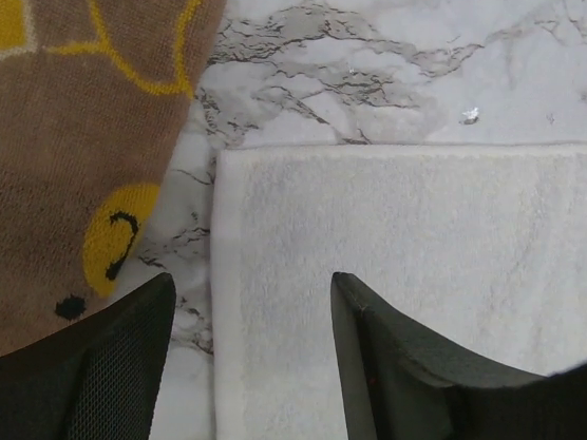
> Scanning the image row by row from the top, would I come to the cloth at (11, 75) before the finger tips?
Yes.
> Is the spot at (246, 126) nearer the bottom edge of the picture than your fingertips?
No.
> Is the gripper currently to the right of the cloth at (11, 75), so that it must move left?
Yes.
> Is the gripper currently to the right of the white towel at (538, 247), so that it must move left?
No.
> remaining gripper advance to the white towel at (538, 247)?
2.5 in.
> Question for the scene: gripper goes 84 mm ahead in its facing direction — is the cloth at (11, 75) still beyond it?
No.
